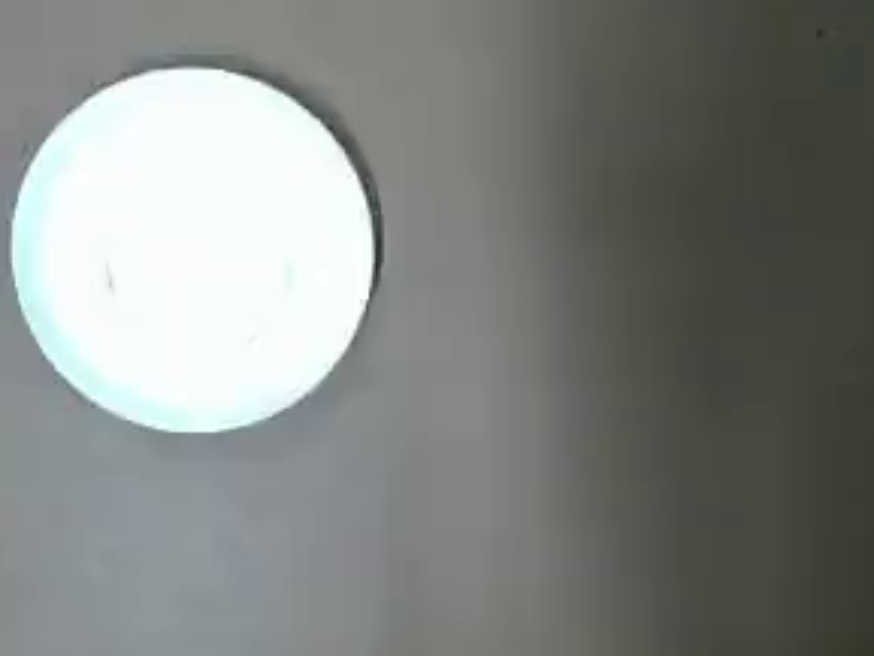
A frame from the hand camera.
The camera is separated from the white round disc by 60.9 centimeters.
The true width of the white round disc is 18.5 centimeters.
